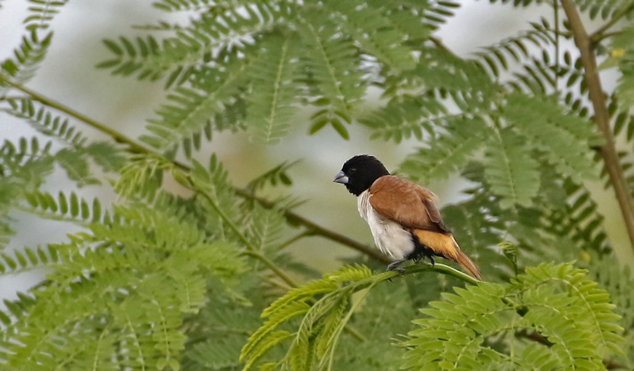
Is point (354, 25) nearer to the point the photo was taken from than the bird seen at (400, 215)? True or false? False
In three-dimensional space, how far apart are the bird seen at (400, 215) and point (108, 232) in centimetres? 19.2
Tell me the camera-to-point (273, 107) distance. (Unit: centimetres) 86.4
